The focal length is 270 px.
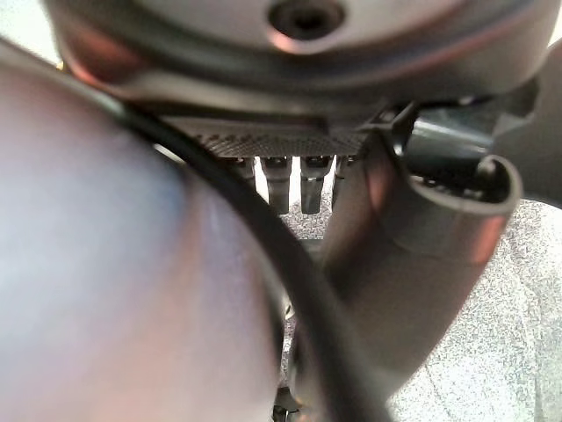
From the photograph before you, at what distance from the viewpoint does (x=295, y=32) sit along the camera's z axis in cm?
4.2

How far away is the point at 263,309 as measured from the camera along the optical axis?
62 mm

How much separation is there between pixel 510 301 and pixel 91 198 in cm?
65.8

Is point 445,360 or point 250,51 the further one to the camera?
point 445,360

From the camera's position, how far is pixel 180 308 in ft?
0.213

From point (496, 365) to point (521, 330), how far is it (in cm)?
8.2

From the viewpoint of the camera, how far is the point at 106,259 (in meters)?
0.066

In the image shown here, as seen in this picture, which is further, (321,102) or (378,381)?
(378,381)

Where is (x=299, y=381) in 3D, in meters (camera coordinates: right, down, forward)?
(0.001, 0.049, 0.083)

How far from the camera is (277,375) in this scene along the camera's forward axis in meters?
0.068

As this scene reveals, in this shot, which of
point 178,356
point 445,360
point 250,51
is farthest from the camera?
point 445,360

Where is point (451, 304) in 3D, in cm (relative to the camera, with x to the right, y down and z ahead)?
(4.0, 2.1, 6.8)

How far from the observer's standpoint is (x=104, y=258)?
0.066m

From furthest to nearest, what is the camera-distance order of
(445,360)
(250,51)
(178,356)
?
(445,360) → (178,356) → (250,51)

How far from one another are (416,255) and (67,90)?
103mm

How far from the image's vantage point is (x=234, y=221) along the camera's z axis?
56 millimetres

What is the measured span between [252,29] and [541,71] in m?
0.233

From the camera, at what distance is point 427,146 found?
2.27 inches

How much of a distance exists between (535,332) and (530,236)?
18.3 centimetres

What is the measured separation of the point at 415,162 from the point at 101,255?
0.078m

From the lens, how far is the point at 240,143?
6.7cm

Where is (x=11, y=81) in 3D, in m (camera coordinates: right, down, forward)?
(-0.071, -0.035, 0.064)

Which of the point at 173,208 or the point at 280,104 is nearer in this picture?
the point at 280,104
